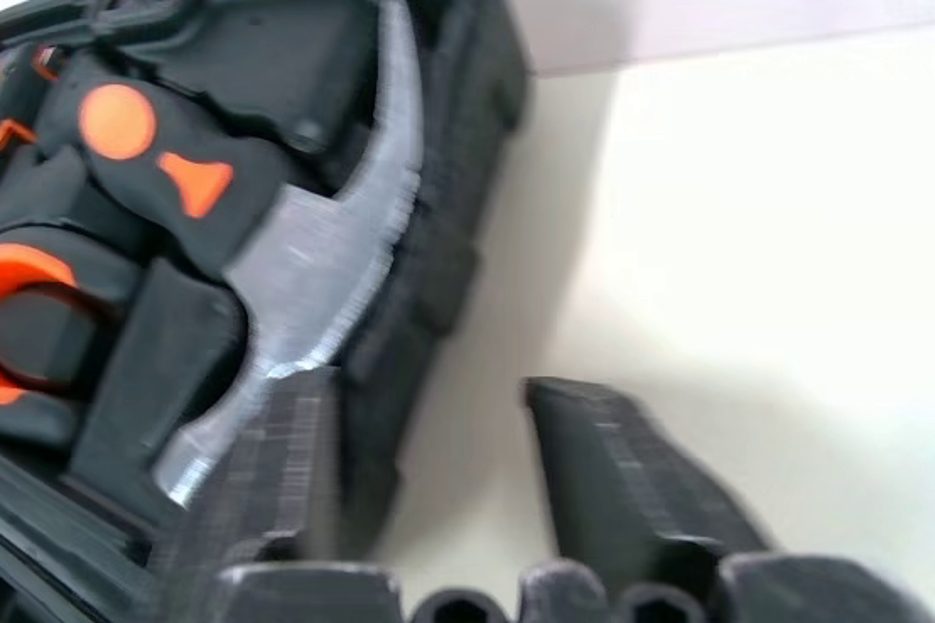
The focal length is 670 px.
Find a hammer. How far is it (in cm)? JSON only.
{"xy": [311, 276], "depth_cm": 12.7}
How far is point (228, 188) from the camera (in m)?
0.146
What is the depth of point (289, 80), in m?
0.153
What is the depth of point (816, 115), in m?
0.116
